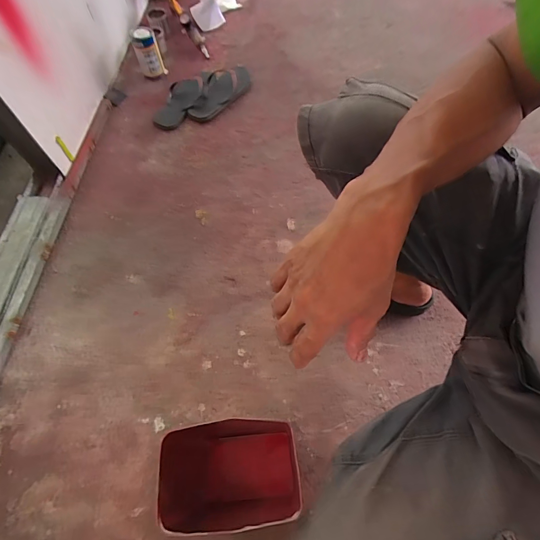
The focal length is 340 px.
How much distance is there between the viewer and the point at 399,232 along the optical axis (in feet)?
0.833

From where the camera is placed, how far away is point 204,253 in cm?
82.6

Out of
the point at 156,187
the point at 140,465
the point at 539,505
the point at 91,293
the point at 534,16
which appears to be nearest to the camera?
the point at 534,16

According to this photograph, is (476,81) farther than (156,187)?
No

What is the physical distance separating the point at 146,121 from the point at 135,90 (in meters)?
0.160

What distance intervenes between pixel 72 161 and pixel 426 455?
1.026m

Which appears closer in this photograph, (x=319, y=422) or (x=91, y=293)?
(x=319, y=422)

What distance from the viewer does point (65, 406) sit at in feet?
2.204

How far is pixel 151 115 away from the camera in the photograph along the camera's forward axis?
3.417ft

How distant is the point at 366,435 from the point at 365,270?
0.947 feet

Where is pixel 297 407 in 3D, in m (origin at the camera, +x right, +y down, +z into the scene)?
(0.052, 0.264, 0.658)

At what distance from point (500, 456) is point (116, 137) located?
111.3cm

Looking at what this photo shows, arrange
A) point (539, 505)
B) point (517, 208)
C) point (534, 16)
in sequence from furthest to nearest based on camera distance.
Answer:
point (517, 208), point (539, 505), point (534, 16)

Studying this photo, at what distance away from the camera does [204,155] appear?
959 mm

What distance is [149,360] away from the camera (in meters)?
0.712

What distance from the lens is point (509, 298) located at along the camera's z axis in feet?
1.200

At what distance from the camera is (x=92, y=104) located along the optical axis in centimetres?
99.3

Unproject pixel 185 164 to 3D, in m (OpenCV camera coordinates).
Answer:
(-0.234, -0.292, 0.944)

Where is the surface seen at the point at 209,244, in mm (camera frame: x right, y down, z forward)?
(-147, -63, 834)

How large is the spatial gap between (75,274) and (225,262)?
356 mm

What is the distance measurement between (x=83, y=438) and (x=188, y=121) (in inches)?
33.18

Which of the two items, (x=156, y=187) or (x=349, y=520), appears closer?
(x=349, y=520)

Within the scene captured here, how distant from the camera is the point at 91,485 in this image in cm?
61.0
